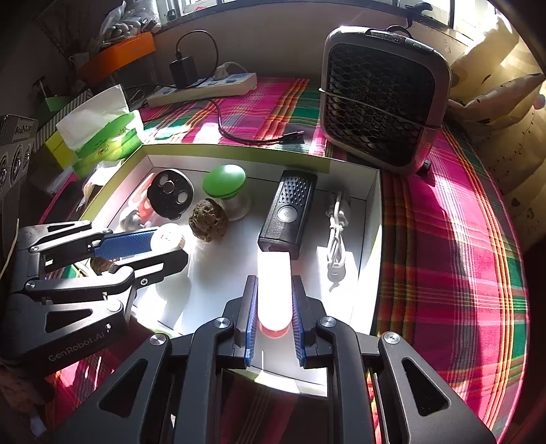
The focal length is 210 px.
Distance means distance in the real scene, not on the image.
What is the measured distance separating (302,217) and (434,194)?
15.3cm

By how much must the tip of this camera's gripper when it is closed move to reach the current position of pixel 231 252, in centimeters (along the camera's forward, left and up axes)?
(2.0, 3.0, 2.0)

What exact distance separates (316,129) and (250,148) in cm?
11.4

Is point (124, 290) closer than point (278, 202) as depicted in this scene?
Yes

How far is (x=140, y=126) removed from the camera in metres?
0.251

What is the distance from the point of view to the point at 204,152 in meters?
0.178

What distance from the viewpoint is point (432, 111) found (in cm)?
10.5

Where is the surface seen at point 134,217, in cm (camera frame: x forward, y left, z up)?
(15.5, 11.9, 1.1)

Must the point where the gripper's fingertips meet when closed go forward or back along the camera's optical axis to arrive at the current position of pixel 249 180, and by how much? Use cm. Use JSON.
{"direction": "forward", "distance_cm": 5.7}

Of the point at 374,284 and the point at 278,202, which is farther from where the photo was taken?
the point at 278,202

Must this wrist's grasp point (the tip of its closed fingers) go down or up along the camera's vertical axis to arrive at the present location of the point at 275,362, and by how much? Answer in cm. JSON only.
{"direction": "down", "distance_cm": 4.1}

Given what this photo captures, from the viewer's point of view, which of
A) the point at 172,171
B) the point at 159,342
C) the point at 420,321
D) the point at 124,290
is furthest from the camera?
the point at 172,171

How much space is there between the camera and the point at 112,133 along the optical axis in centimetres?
23.2

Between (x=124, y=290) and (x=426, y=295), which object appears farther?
(x=426, y=295)

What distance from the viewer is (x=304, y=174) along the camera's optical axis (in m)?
0.154

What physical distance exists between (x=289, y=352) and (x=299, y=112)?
28.7 centimetres

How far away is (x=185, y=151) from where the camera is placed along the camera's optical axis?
18.4cm

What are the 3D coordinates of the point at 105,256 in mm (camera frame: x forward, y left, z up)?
(115, 119, -20)

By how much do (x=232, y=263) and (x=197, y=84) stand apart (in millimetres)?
377

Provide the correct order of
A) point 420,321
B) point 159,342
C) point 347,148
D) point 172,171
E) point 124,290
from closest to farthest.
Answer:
point 159,342, point 124,290, point 420,321, point 172,171, point 347,148

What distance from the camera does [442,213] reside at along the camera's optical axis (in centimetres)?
15.2

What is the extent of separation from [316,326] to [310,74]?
501mm

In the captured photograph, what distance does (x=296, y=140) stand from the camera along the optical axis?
0.716ft

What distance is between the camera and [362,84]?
13.1 cm

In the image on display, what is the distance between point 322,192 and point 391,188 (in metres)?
0.071

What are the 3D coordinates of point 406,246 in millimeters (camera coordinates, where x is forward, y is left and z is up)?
(139, -106, -13)

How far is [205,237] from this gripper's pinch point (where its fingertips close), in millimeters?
55
